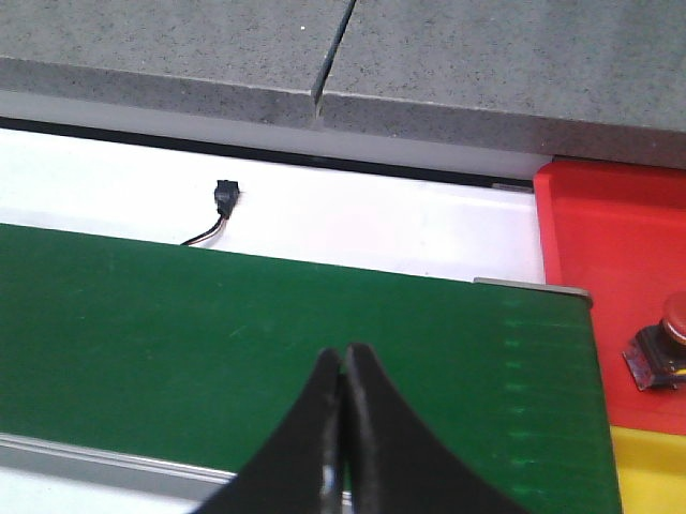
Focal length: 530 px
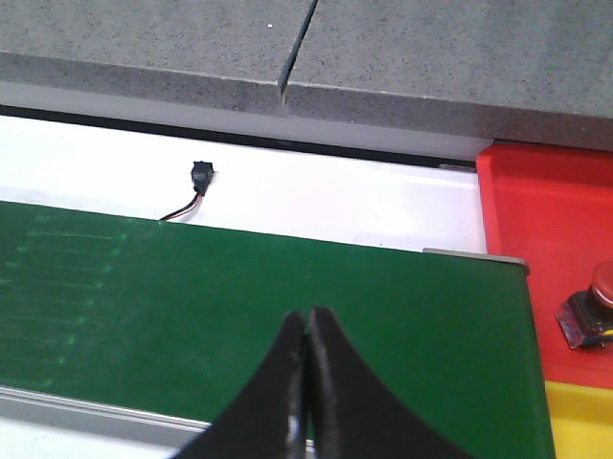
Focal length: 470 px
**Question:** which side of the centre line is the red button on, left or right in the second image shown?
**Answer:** right

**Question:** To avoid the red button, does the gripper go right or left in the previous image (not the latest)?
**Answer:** left

